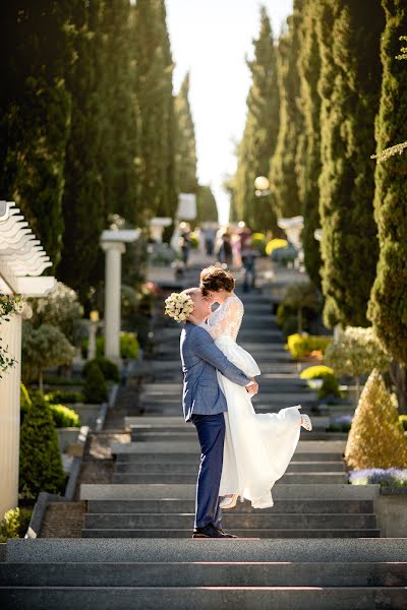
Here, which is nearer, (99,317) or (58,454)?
(58,454)

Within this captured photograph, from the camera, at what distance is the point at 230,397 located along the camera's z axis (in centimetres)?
950

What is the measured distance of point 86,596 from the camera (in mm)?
8328

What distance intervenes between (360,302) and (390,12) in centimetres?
536

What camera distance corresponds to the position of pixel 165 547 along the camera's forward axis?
9016 millimetres

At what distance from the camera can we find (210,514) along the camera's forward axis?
9391 mm

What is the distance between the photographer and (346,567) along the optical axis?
8703mm

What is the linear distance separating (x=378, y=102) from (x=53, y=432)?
28.4 ft

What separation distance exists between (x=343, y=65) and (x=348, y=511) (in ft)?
32.1

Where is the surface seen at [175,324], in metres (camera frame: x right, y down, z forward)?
(-0.61, 0.44, 27.44)

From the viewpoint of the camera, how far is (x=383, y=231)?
1598 cm

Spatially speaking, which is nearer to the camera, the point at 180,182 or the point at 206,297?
the point at 206,297

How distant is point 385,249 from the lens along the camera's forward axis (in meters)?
15.9

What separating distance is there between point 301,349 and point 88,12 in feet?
24.3

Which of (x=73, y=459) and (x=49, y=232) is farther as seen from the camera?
(x=49, y=232)

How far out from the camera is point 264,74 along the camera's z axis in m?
49.2

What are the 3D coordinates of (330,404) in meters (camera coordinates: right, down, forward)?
(1.97, 1.54, 19.42)

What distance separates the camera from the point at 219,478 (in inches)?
370

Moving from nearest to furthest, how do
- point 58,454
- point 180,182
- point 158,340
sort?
point 58,454 < point 158,340 < point 180,182

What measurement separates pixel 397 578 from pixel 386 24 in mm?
10862

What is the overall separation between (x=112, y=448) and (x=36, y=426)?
3.44 feet

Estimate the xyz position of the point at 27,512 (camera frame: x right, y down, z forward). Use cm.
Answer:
(-166, 197, 1184)

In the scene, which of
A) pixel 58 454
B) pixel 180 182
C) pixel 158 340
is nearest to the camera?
pixel 58 454
